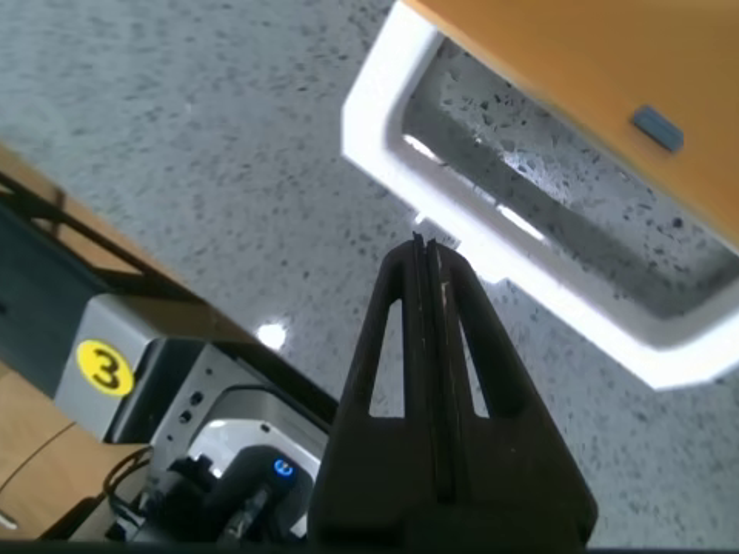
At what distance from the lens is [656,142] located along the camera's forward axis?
0.127 m

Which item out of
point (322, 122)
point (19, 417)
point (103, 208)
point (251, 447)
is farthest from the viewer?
point (19, 417)

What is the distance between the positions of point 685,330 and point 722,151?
57 mm

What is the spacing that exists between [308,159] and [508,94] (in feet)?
0.280

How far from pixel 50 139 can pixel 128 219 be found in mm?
56

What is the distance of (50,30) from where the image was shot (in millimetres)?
231

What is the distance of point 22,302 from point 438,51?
0.363 metres

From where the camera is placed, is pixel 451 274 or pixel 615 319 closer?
pixel 451 274

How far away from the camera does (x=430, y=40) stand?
14.2 cm

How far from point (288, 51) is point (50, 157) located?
160mm

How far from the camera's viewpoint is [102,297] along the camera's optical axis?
0.348m

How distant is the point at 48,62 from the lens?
9.43 inches

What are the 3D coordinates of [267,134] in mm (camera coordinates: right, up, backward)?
(-43, 60, -214)

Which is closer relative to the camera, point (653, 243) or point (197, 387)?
point (653, 243)

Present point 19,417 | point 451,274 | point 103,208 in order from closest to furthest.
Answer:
point 451,274
point 103,208
point 19,417

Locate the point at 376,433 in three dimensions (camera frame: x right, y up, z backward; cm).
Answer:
(0.1, -2.4, -7.6)

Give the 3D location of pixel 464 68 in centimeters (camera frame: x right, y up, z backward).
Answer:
(3.3, 7.2, -17.3)

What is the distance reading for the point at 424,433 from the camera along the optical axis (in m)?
0.075

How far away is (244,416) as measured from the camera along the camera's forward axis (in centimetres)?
36.7

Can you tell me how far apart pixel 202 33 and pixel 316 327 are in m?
0.140

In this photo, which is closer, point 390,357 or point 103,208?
point 390,357

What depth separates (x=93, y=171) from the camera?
0.860ft

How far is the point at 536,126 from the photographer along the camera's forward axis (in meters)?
0.172
